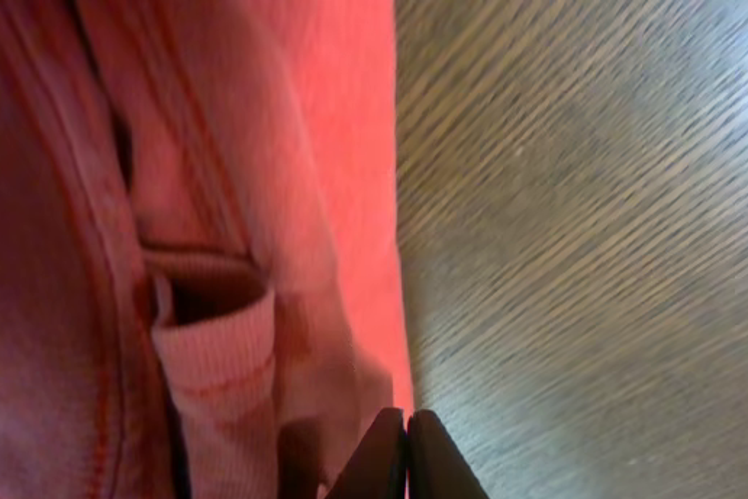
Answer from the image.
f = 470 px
Let me know the depth of the fabric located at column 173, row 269. [cm] Leave out the unit. 6.5
Whether the fabric is to the gripper's right. (Y/N) N
Measure how far the fabric sits above or below the gripper's centerline in the wrist view. [cm] 4.3 up
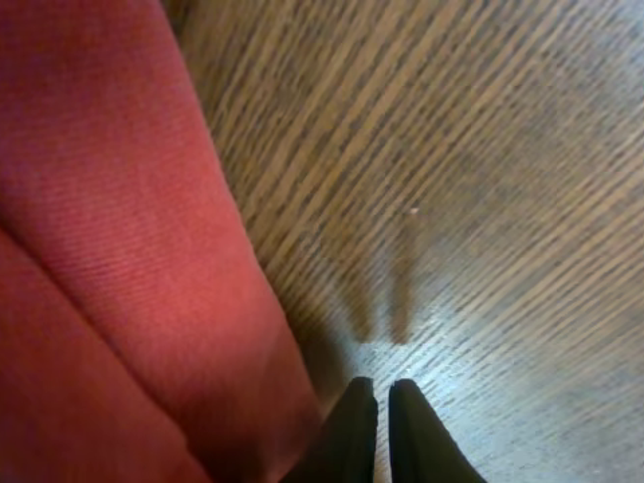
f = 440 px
Let me know the depth of the fabric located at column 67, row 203. [cm] Leave out the unit. 4.7
Whether the fabric is to the gripper's right. (Y/N) N
Measure how far the fabric sits above or below the gripper's centerline in the wrist view. [cm] 5.5 up
